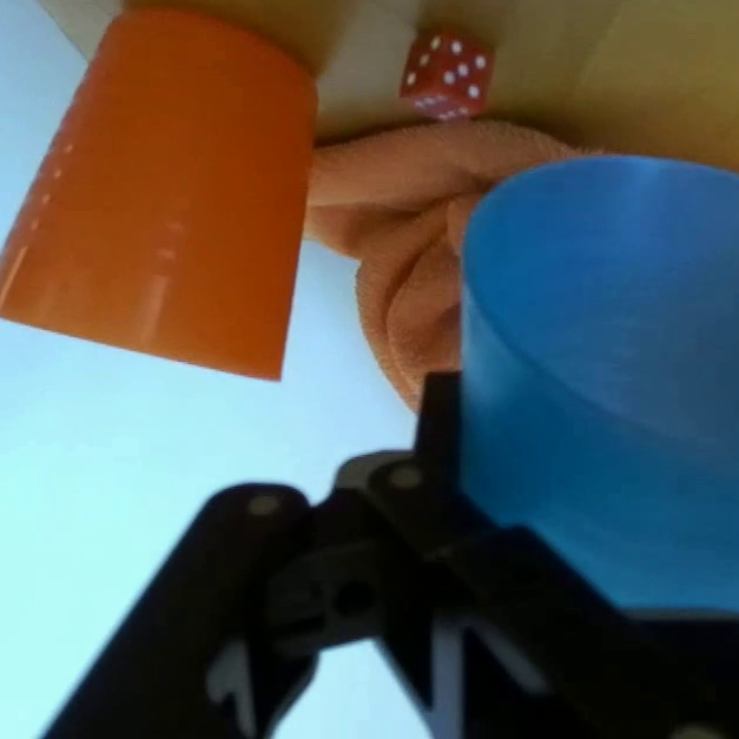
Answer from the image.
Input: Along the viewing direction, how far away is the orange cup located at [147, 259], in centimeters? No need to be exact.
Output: 20 cm.
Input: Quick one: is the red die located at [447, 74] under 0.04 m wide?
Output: Yes.
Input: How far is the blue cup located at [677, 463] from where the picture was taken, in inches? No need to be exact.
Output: 4 in.
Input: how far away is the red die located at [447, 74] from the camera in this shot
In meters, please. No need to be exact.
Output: 0.20 m.
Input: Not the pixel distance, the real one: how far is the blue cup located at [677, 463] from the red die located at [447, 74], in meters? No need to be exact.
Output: 0.12 m.
